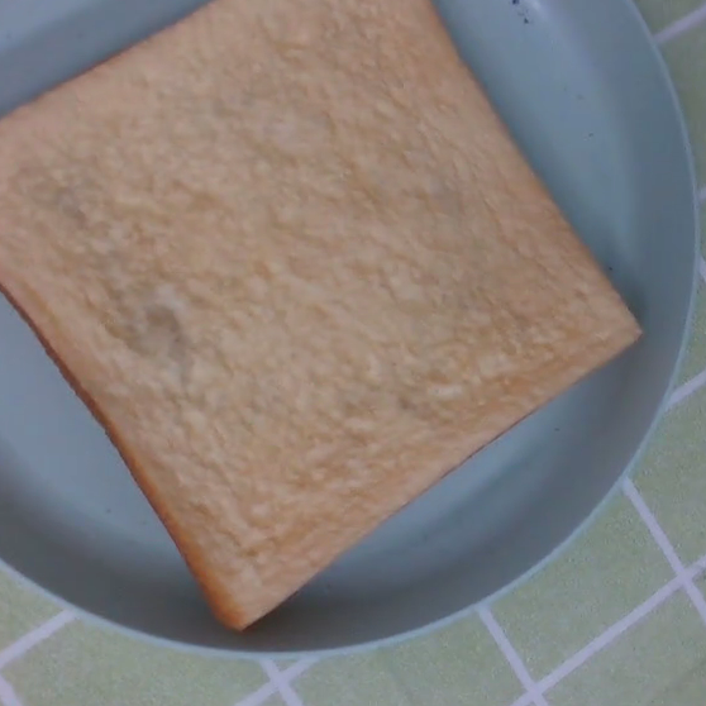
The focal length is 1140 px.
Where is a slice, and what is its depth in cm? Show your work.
Position in the image: (257, 219)
Edge pixels: (141, 43), (448, 471)
Size in pixels = √((448 − 141)² + (471 − 43)²) = 527 px
Actual size ≈ 11.2 cm
Depth = focal length × actual size ÷ size in pixels = 1140 × 11.2 ÷ 527 = 24.2 cm
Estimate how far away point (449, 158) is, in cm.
25.6
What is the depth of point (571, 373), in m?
0.261
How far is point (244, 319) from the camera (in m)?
0.242
